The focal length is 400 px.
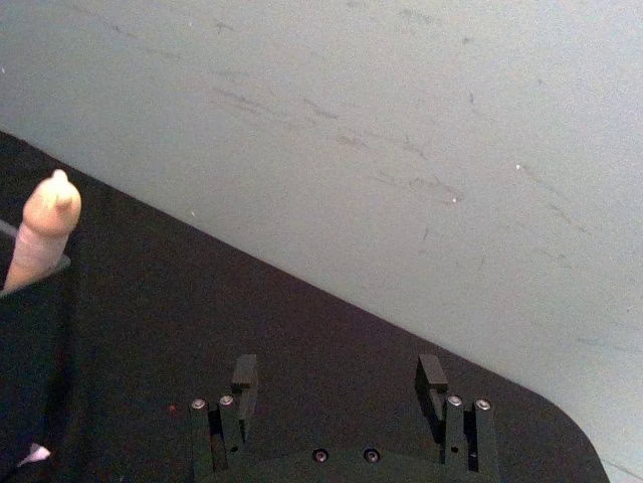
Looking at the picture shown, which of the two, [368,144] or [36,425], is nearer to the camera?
[36,425]

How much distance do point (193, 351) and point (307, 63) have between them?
27.8 cm

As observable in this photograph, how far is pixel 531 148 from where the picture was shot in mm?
348

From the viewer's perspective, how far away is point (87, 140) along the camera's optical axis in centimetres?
47.4

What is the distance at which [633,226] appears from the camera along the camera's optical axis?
0.347 meters

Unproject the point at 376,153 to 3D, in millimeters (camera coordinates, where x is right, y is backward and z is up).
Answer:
(56, -387, 86)

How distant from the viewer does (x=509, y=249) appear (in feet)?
1.259

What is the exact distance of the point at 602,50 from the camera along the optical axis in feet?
1.018

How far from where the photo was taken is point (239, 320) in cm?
35.7

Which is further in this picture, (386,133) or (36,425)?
(386,133)

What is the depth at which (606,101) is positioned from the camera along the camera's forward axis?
321 millimetres

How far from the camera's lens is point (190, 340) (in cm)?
31.8

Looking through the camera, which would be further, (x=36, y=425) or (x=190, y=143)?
(x=190, y=143)

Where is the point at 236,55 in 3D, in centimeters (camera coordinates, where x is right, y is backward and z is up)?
(-8.2, -39.1, 18.5)

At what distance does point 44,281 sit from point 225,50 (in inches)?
12.49

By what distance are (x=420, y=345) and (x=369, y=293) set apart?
7.7 centimetres

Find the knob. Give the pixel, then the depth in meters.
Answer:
(42, 228), 0.141 meters

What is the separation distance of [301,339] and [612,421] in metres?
0.346
